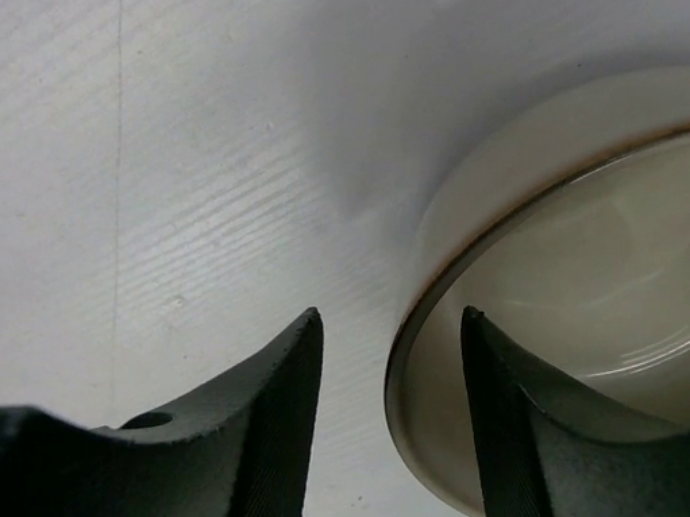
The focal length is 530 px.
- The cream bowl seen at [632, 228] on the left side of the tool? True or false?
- false
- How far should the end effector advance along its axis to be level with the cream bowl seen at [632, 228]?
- 2.6 centimeters
